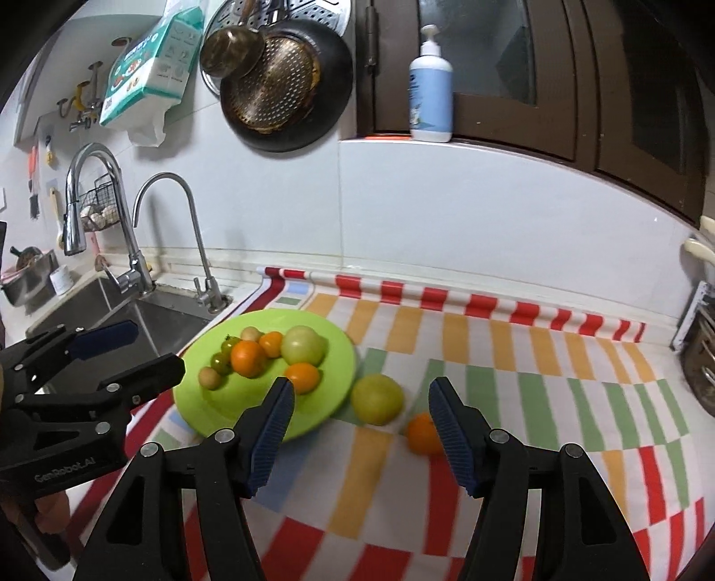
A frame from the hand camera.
depth of the lime green plate at pixel (214, 405) (cm) = 25
depth of the pale green fruit at pixel (303, 345) (cm) = 29
depth of the yellow-green fruit at pixel (378, 399) (cm) = 23
depth of the orange at pixel (422, 434) (cm) = 21
depth of the spot at (250, 165) (cm) = 39
depth of the spot at (233, 299) (cm) = 46
